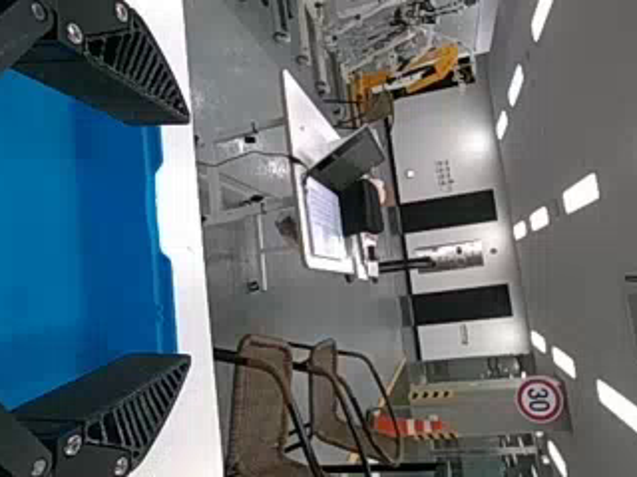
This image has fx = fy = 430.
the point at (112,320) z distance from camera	383 millimeters
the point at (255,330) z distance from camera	2458 millimeters
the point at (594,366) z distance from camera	5269 millimeters
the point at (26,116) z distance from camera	371 millimeters
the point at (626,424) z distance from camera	4495 millimeters
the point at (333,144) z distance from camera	1704 millimeters
